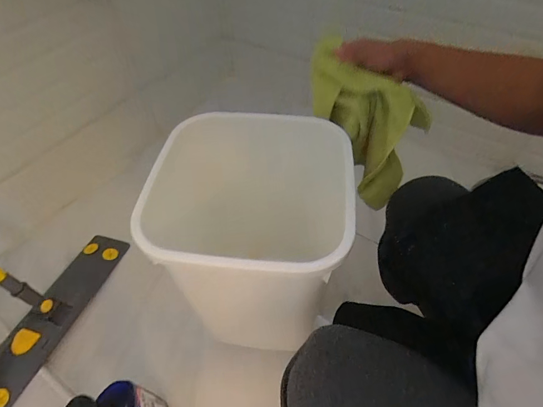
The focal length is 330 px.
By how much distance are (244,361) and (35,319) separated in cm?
40.0

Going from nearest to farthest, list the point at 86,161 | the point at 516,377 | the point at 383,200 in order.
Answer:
1. the point at 516,377
2. the point at 383,200
3. the point at 86,161

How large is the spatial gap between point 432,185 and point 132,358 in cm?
56.9

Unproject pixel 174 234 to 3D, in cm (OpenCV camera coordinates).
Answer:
(-17.2, 5.5, 57.9)

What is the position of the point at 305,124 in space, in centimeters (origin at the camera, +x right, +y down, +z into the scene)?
(5.0, -11.6, 47.7)

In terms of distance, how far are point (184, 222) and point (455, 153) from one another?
0.628 metres

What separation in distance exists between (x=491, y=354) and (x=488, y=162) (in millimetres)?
591

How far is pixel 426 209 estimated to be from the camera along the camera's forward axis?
438mm

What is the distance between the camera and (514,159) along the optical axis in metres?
0.726

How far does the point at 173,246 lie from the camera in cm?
58.6

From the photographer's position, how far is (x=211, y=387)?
0.563 meters

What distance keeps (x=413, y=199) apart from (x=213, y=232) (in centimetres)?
34.7

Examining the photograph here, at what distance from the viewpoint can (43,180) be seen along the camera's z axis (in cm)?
79.1

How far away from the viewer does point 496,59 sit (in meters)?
0.395

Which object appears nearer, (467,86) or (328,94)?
(467,86)

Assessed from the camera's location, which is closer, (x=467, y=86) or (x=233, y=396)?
(x=467, y=86)

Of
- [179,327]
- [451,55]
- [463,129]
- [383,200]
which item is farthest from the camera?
[463,129]

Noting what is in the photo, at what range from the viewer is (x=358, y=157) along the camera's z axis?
49.9cm

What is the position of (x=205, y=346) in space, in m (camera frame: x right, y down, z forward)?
(-0.119, 0.255, 0.581)

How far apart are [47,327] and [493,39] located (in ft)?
3.547

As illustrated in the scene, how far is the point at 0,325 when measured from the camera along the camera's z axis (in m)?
0.641

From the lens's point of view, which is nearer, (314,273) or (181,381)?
(314,273)

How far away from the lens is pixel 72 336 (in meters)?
0.616
